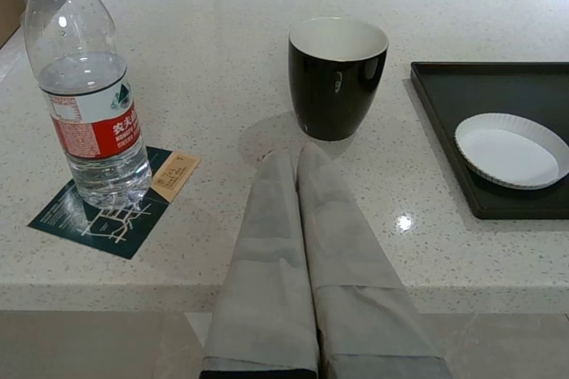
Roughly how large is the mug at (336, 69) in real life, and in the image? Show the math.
Physical size ≈ 12.3 cm
Edge pixels: (334, 139), (339, 17)
Size in pixels = √((339 - 334)² + (139 - 17)²) = 122 px
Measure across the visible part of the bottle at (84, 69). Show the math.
Physical size ≈ 6.0 cm
Edge pixels: (38, 83), (122, 58)
Size in pixels = √((122 - 38)² + (83 - 58)²) = 88 px
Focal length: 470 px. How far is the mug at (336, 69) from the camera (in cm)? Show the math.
Distance = focal length · physical size / size in pixels = 470 · 12.3 / 122 = 47.4 cm
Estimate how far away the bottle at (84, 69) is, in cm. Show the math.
Distance = focal length · physical size / size in pixels = 470 · 6.0 / 88 = 32.0 cm
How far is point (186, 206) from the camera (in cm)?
41.5
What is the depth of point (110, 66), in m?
0.329
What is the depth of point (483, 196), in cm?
41.9
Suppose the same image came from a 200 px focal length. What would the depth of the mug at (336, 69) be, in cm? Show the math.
Distance = focal length · physical size / size in pixels = 200 · 12.3 / 122 = 20.2 cm
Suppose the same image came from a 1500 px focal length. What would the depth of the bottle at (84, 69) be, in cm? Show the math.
Distance = focal length · physical size / size in pixels = 1500 · 6.0 / 88 = 102.3 cm
